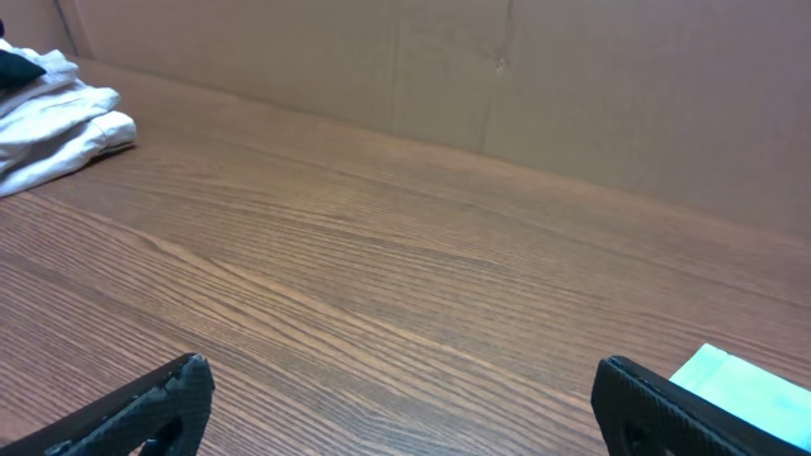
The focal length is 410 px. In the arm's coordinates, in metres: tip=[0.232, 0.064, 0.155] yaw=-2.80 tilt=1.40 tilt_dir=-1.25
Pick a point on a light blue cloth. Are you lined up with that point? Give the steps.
Light blue cloth: pixel (767, 400)
Spot straight below the gripper: below the image
Offset right in the image ~ 0.289 m
Offset up in the image ~ 0.119 m
Image right, in the arm's axes = (cos(yaw), sin(yaw)) = (cos(-2.80), sin(-2.80)) = (-0.942, -0.335)
Image up, in the arm's axes = (-sin(yaw), cos(yaw)) = (0.335, -0.942)
Move = offset right * image right + offset up * image up = 0.289 * (-0.942, -0.335) + 0.119 * (0.335, -0.942) = (-0.232, -0.209) m
Target = tip + move = (0.232, 0.064) + (-0.232, -0.209) = (0.000, -0.145) m
Distance to move = sqrt((-0.232)**2 + (-0.209)**2) = 0.312 m
Lined up (within 0.02 m)? 0.312 >= 0.02, so no
